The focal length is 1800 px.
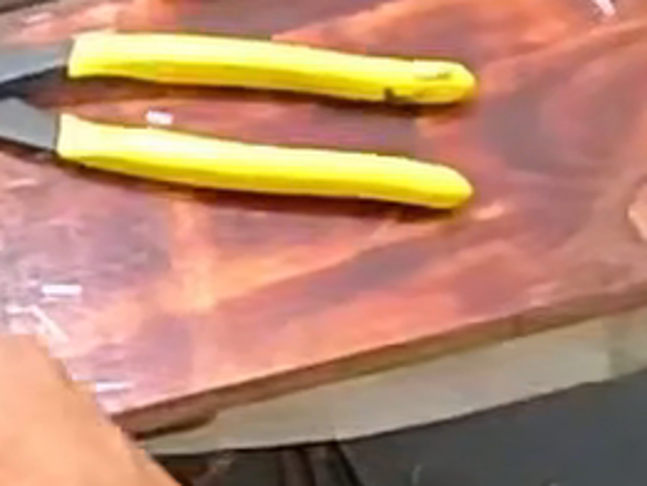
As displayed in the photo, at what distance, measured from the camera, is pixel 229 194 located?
1.706ft

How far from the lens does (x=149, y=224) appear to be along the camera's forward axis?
509 millimetres

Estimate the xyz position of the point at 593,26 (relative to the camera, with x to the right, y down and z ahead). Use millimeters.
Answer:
(83, -66, 558)

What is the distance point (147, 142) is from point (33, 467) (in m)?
0.249

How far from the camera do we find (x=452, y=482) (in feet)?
4.081

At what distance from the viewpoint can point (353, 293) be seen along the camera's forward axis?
1.650 ft

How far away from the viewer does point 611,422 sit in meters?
1.215

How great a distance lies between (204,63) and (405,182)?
70 millimetres

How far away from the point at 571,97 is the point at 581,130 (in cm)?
1.2

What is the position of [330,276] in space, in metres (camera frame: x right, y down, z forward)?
(0.002, 0.009, 0.504)

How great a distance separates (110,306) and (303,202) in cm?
6.7

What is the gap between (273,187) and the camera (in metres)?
0.520

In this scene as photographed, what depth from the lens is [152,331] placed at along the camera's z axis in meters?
0.490

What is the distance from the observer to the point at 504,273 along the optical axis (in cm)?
50.6

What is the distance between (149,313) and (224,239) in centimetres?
3.3

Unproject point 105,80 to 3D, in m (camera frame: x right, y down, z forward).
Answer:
(-0.064, -0.048, 0.529)

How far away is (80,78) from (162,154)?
35 mm

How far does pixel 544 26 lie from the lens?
0.558 metres
